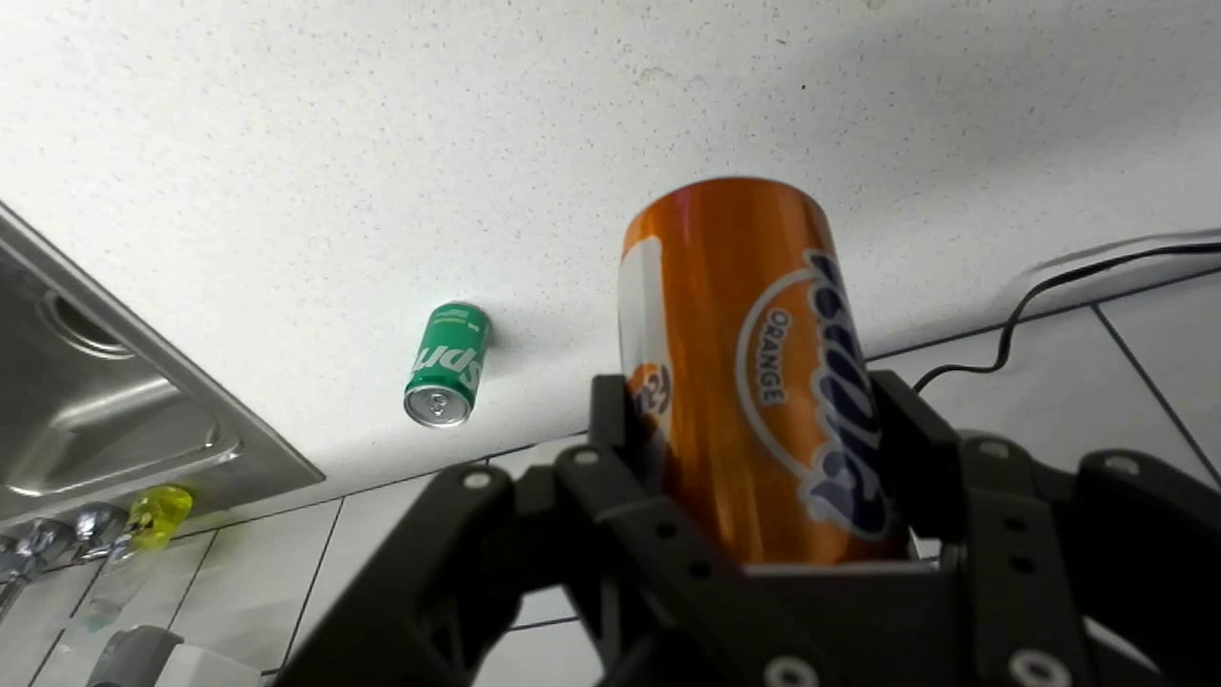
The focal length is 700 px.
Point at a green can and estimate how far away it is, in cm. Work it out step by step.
Position in the image: (448, 359)
Opposite edges: (432, 428), (463, 303)
Apparent size = sqrt((463 - 432)**2 + (428 - 303)**2) = 129 px
Real size ~ 11.1 cm
Distance from the camera = focal length * real size / apparent size = 700 * 11.1 / 129 = 60.2 cm
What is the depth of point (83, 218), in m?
0.571
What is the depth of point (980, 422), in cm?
55.2
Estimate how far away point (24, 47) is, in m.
0.476
